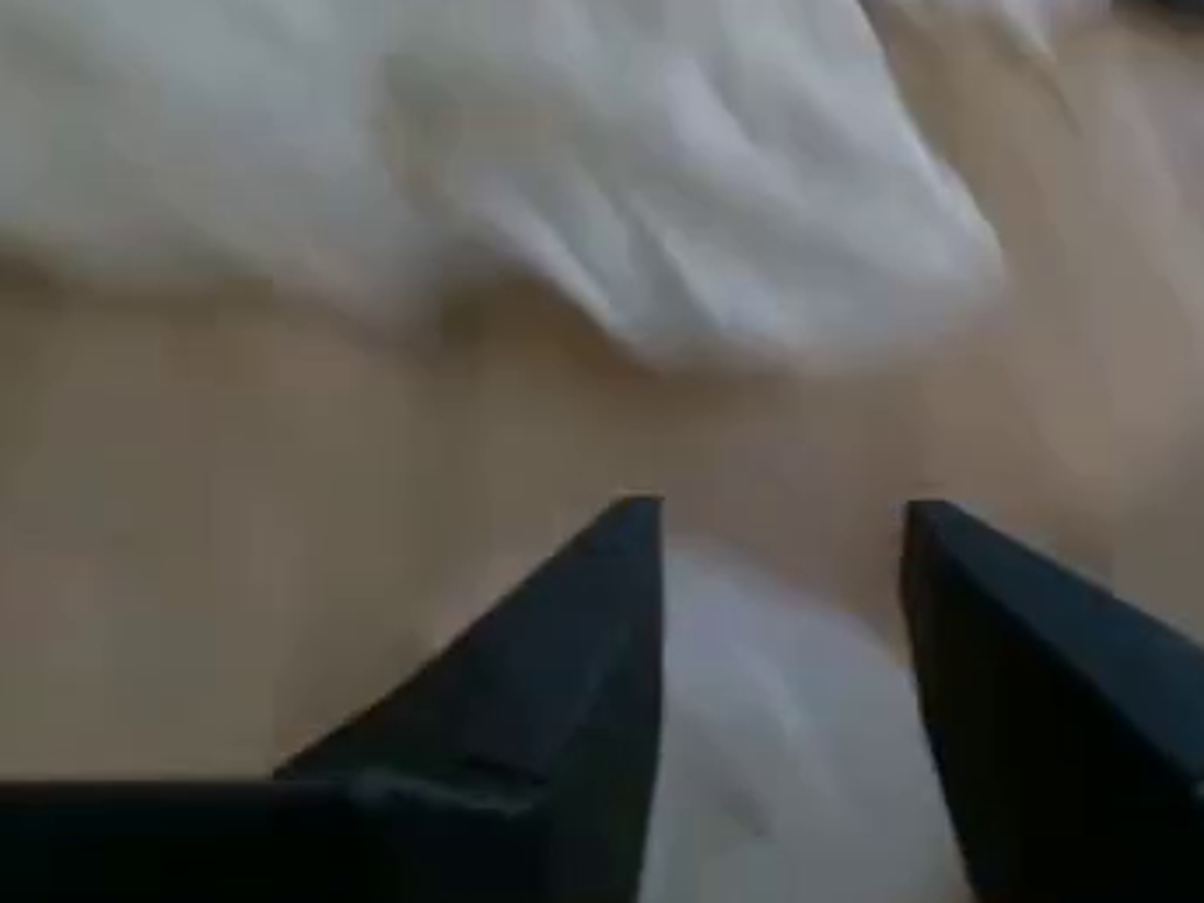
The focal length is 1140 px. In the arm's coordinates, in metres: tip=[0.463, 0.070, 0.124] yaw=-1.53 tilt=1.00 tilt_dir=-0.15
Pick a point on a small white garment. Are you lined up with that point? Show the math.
Small white garment: at (327, 8)
Spot straight below the gripper: (539, 837)
Gap right in the picture ≈ -0.072 m
Gap up in the picture ≈ 0.182 m
Picture right, in the arm's axes = (cos(yaw), sin(yaw)) = (cos(-1.53), sin(-1.53)) = (0.041, -0.999)
Picture up, in the arm's axes = (-sin(yaw), cos(yaw)) = (0.999, 0.041)
Move = gap right × picture right + gap up × picture up = -0.072 × (0.041, -0.999) + 0.182 × (0.999, 0.041) = (0.179, 0.079) m
Goal = tip + move = (0.463, 0.070) + (0.179, 0.079) = (0.642, 0.149) m
Distance to move = √(0.179² + 0.079²) = 0.196 m
Lined up (within 0.02 m)? 0.196 ≥ 0.02, so no
